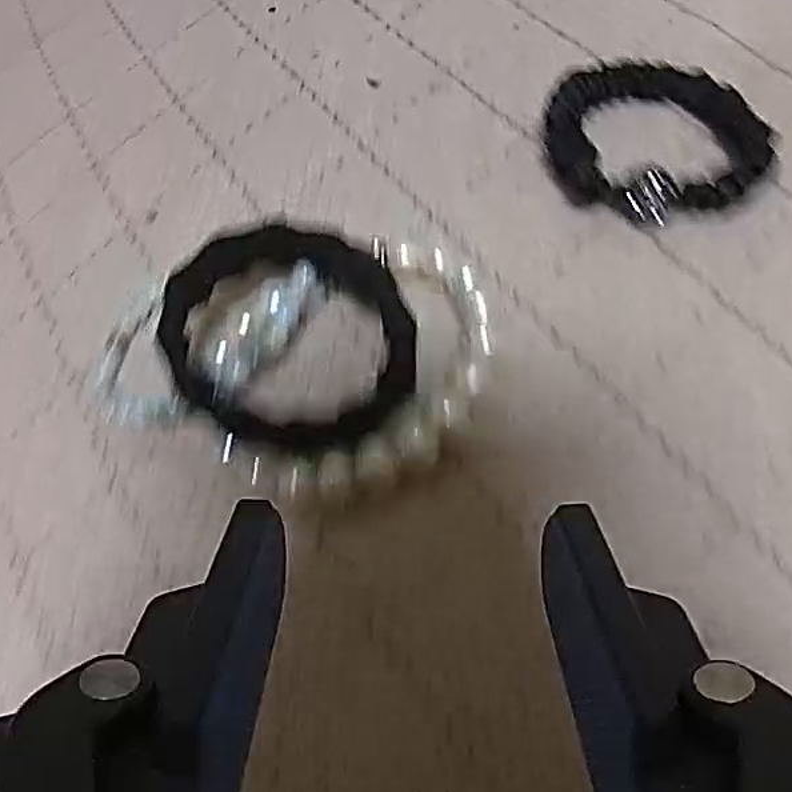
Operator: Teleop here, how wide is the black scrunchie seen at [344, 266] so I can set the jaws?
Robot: 2.3 inches.
